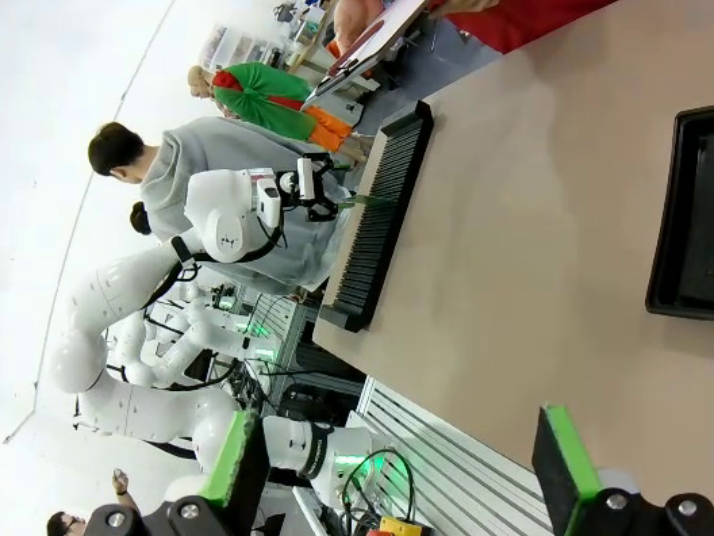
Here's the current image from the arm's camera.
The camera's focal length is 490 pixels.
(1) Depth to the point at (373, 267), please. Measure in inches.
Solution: 36.9 in
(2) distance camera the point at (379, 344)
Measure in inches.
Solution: 33.9 in
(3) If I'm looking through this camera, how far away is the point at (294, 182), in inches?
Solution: 36.1 in
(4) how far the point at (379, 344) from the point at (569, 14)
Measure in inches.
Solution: 25.8 in
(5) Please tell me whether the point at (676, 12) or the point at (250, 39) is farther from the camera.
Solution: the point at (250, 39)
